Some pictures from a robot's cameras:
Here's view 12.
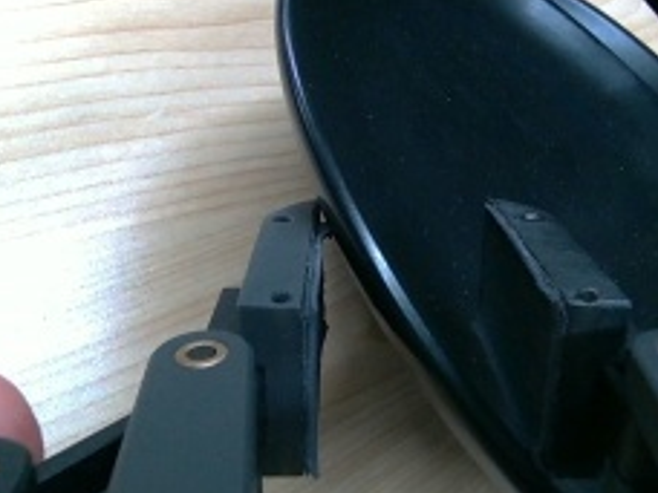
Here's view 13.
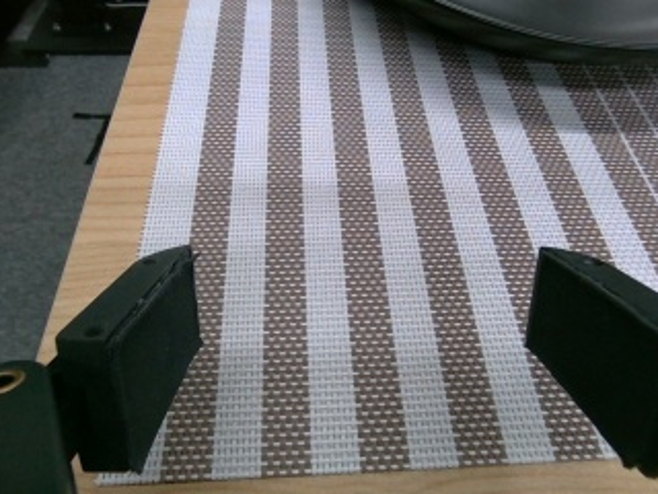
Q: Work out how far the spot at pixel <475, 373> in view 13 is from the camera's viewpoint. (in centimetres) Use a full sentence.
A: From the lens, the spot at pixel <475, 373> in view 13 is about 11.4 centimeters away.
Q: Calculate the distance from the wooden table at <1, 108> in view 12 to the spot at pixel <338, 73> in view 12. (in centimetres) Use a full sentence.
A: The actual distance between the wooden table at <1, 108> in view 12 and the spot at pixel <338, 73> in view 12 is close to 8.6 centimeters.
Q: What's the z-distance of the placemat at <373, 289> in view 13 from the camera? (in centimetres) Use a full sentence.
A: Relative to the camera, the placemat at <373, 289> in view 13 sits at a depth of 12.6 centimeters.
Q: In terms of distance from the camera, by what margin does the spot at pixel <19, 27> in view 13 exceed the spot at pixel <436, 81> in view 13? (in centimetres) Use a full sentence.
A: The additional distance from the camera to the spot at pixel <19, 27> in view 13, beyond the spot at pixel <436, 81> in view 13, is 110.8 centimeters.
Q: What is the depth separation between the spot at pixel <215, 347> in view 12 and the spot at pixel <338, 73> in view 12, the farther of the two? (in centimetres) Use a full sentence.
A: The extra depth of the spot at pixel <338, 73> in view 12 over the spot at pixel <215, 347> in view 12 is 9.7 centimeters.
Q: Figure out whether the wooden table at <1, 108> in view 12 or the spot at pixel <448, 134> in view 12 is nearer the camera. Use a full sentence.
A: The spot at pixel <448, 134> in view 12 and the wooden table at <1, 108> in view 12 differ in depth, and the closer of them is the wooden table at <1, 108> in view 12.
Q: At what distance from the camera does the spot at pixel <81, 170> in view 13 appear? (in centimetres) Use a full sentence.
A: The distance from the camera to the spot at pixel <81, 170> in view 13 is 103.9 centimeters.
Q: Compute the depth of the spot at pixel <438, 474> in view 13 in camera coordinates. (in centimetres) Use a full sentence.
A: The distance from the camera to the spot at pixel <438, 474> in view 13 comes out to 10.2 centimeters.
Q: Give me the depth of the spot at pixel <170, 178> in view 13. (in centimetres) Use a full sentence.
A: Measured from the camera, the spot at pixel <170, 178> in view 13 is 14.5 centimeters away.
